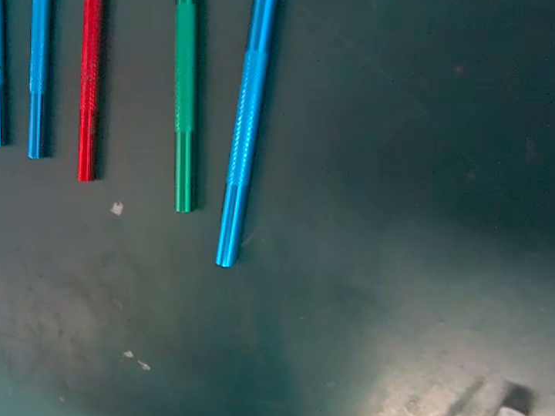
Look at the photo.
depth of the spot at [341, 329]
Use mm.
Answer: 174 mm.
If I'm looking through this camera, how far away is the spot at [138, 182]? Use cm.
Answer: 20.0 cm.
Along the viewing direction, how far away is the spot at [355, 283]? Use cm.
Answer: 17.2 cm.
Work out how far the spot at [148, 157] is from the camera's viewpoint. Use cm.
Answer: 19.8 cm.
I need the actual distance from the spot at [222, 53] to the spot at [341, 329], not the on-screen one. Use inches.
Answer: 3.7 in.
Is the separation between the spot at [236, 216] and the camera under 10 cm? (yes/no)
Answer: No.
